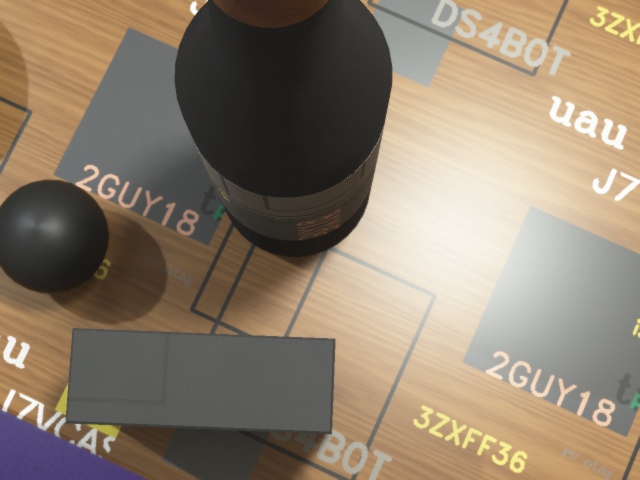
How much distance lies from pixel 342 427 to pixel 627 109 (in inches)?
6.72

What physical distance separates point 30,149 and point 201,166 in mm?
69

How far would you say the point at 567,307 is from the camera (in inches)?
17.00

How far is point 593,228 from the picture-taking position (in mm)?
437

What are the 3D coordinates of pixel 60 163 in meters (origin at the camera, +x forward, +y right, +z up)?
(0.442, -0.104, 0.031)

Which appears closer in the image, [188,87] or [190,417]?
[188,87]

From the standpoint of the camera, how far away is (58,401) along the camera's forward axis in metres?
0.426

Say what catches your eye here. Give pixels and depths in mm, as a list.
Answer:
- ball (51, 236): 394 mm

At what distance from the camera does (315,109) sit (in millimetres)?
274

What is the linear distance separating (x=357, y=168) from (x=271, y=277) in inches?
4.77

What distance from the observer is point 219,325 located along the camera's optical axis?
43.1 centimetres

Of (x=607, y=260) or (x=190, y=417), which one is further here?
(x=607, y=260)

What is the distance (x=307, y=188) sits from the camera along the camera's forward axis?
313mm

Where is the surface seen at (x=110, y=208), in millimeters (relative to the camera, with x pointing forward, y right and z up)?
(439, -83, 12)

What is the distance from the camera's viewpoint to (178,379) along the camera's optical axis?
355 millimetres

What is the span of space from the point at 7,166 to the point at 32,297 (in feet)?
0.177

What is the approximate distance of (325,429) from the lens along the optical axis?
352mm

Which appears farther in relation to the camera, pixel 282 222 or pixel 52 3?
pixel 52 3
